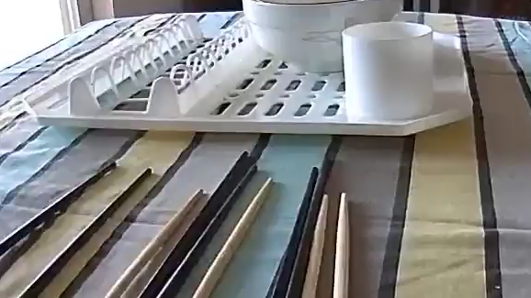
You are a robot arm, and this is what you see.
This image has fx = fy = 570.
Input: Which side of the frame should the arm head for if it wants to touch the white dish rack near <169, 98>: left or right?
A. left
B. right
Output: A
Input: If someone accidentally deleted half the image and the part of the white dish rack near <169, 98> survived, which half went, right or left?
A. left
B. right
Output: B
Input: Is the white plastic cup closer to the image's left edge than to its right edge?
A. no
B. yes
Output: A
